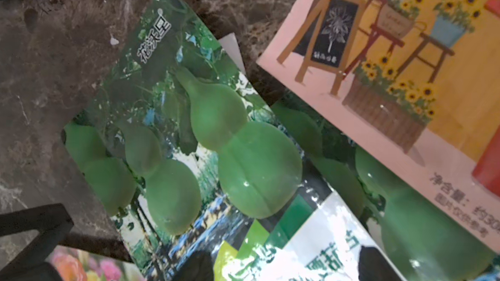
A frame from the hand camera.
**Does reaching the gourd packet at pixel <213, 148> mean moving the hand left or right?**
Left.

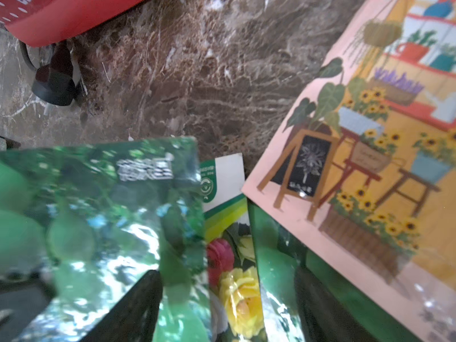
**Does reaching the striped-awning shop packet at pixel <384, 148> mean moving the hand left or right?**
Right.

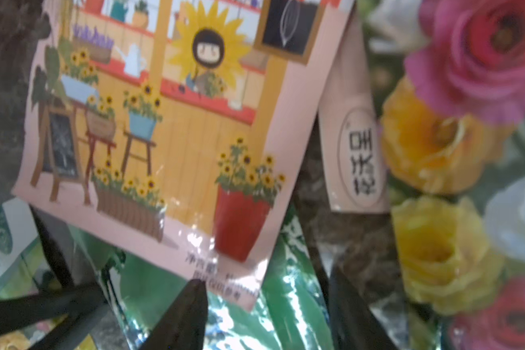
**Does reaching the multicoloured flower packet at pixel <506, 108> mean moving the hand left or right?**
Right.

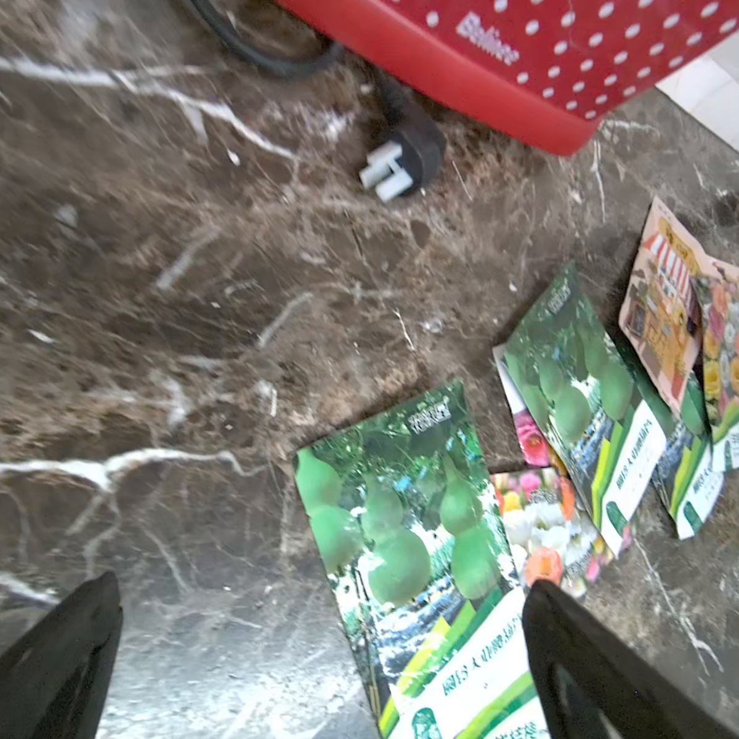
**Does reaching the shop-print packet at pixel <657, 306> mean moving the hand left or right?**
Right.

